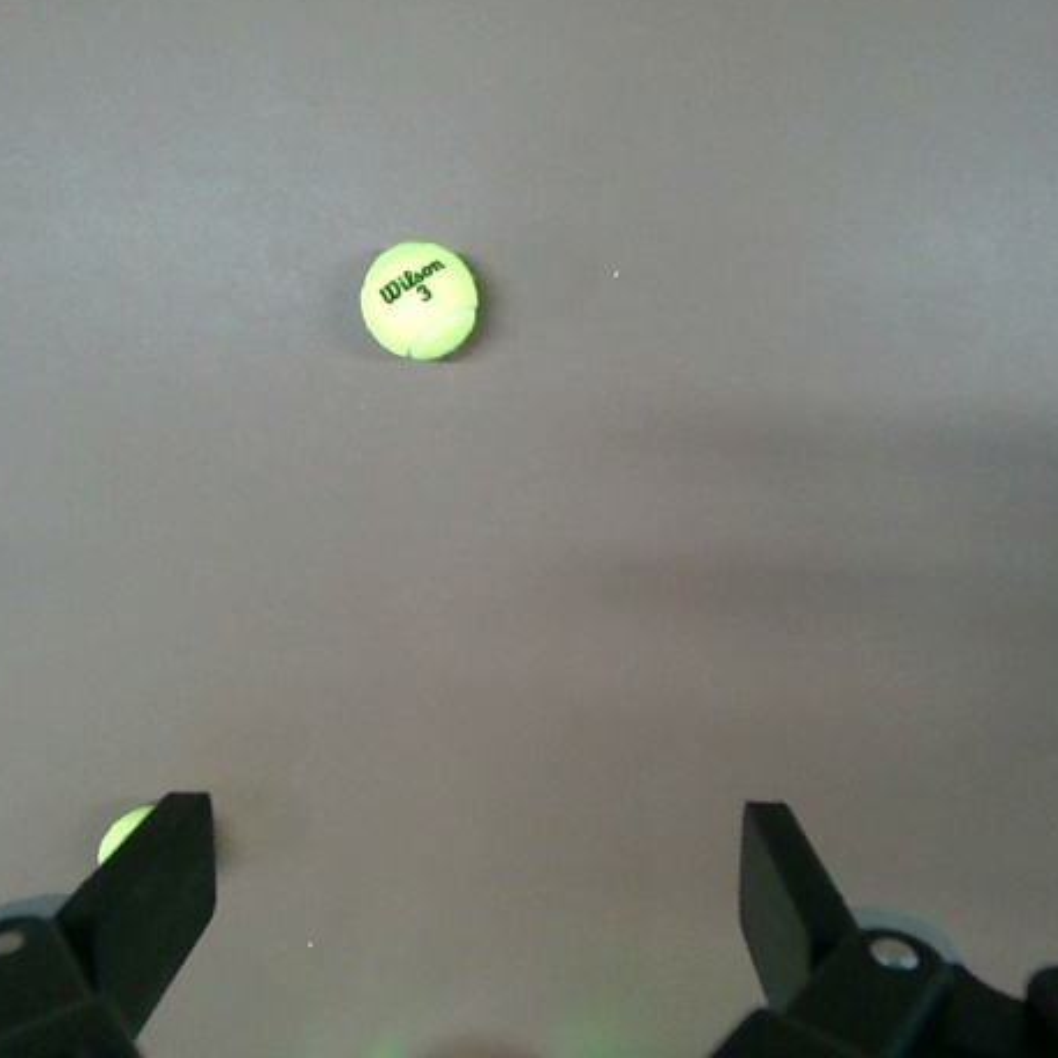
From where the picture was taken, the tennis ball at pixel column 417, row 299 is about 509 millimetres away.
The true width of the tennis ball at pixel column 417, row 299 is 67 millimetres.
